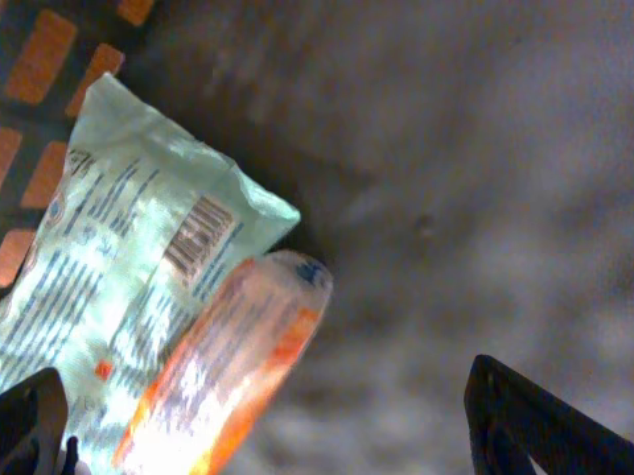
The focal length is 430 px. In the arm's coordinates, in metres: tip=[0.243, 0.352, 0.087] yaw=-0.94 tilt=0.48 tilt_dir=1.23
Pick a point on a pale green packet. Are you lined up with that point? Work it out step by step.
Pale green packet: pixel (159, 217)
Spot straight below the gripper: (263, 373)
Gap right in the picture ≈ -0.040 m
Gap up in the picture ≈ 0.037 m
Picture right, in the arm's axes = (cos(yaw), sin(yaw)) = (cos(-0.94), sin(-0.94)) = (0.590, -0.808)
Picture up, in the arm's axes = (-sin(yaw), cos(yaw)) = (0.808, 0.590)
Move = gap right × picture right + gap up × picture up = -0.040 × (0.590, -0.808) + 0.037 × (0.808, 0.590) = (0.006, 0.054) m
Target = tip + move = (0.243, 0.352) + (0.006, 0.054) = (0.249, 0.406) m
Distance to move = √(0.006² + 0.054²) = 0.054 m
Lined up (within 0.02 m)? 0.054 ≥ 0.02, so no
